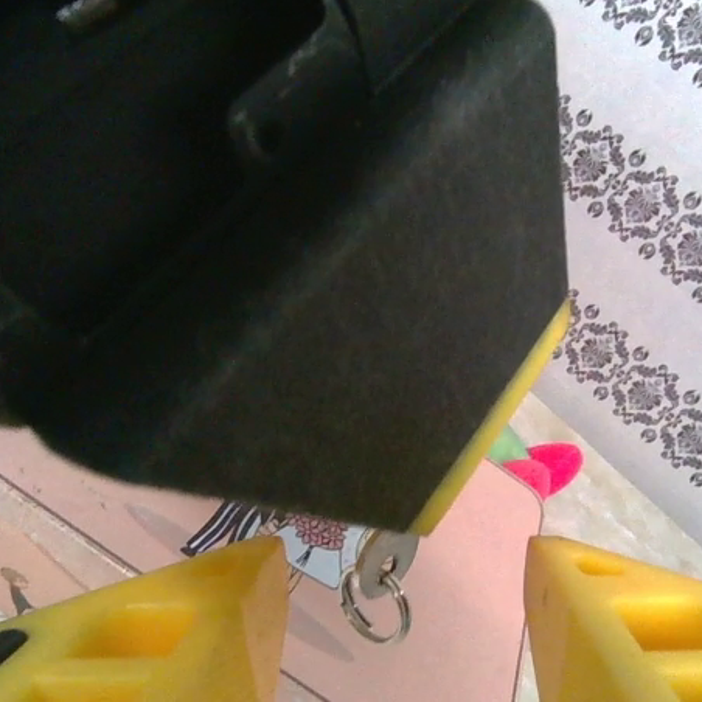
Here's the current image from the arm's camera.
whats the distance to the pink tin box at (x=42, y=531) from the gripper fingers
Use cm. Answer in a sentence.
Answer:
From the fingertips, the distance to the pink tin box comes to 18.6 cm.
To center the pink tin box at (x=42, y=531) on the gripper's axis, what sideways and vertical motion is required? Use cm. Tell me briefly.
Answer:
Shift 13.1 cm left and 8.7 cm down.
